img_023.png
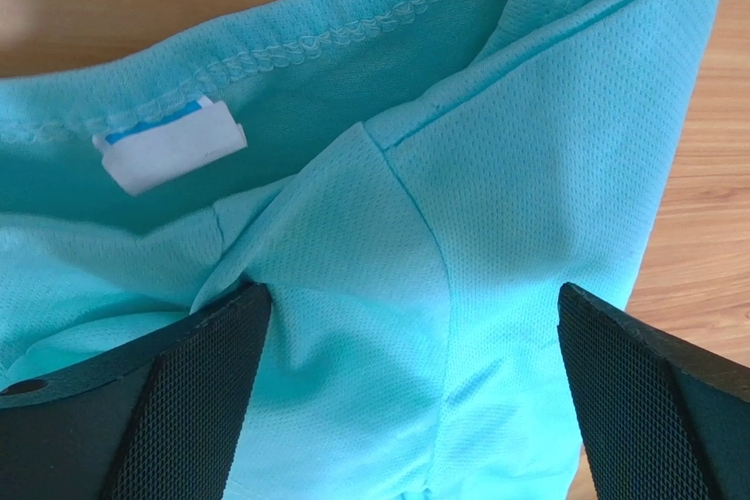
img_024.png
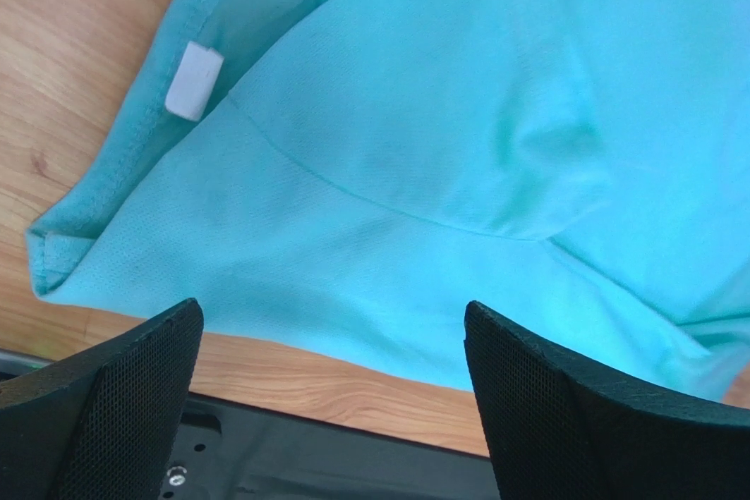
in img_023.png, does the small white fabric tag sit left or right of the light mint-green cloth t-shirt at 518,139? Left
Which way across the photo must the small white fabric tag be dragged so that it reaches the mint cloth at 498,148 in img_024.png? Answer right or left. Right
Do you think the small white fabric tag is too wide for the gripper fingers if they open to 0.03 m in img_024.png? No
